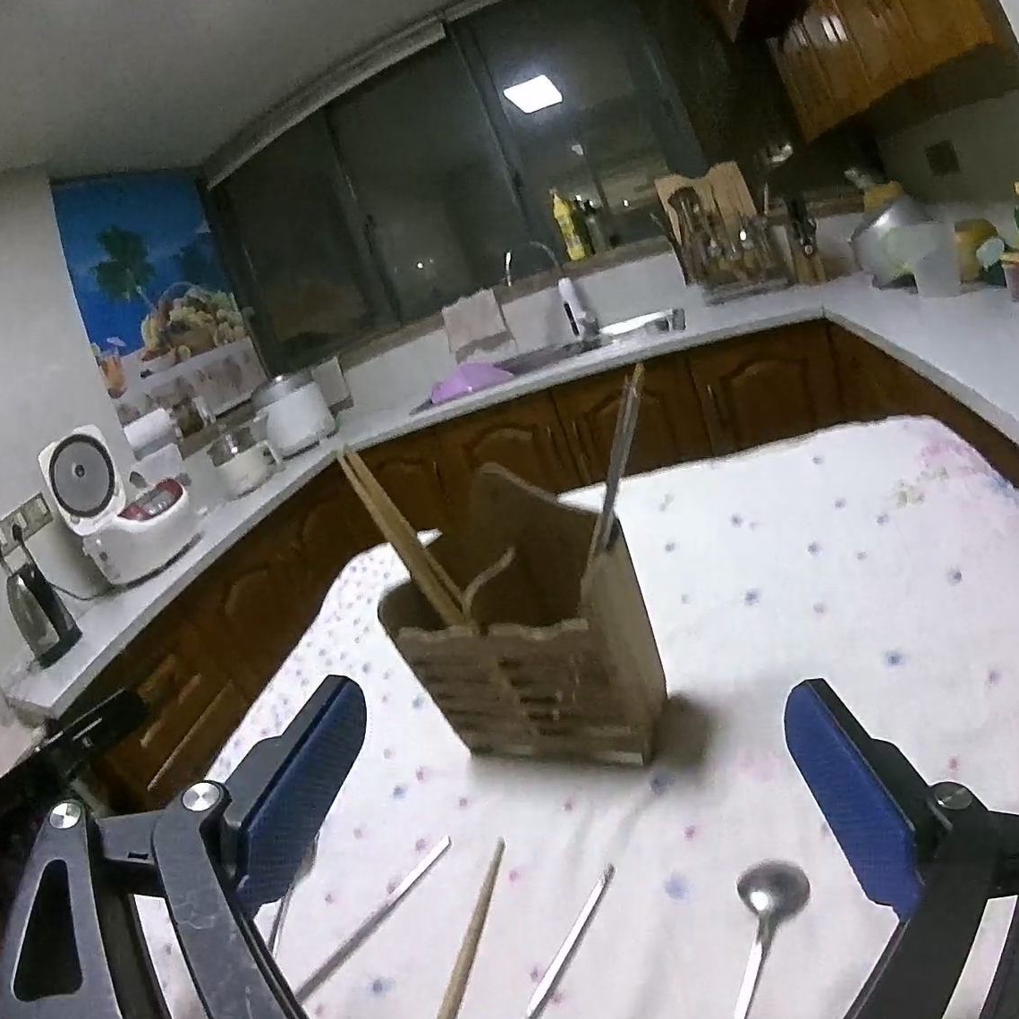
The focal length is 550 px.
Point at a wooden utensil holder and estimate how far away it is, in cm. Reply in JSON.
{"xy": [552, 665], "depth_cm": 29.7}
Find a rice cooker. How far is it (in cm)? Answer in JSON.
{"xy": [289, 406], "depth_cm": 167.5}
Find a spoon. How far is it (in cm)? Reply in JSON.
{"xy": [771, 887], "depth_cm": 21.6}
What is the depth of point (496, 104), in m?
1.588
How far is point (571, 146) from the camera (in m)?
1.630
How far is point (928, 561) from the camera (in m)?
0.370
